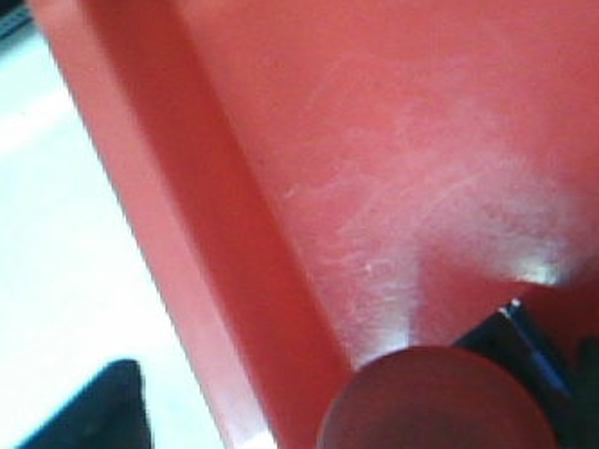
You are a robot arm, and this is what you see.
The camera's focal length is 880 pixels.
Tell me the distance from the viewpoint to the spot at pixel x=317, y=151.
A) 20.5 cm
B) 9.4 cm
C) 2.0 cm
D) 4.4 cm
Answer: A
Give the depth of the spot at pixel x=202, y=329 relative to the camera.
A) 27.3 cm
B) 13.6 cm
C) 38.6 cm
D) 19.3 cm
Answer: D
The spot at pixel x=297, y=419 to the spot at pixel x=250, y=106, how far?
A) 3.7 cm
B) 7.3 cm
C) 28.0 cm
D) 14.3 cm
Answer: B
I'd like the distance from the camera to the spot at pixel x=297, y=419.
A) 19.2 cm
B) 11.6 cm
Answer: A
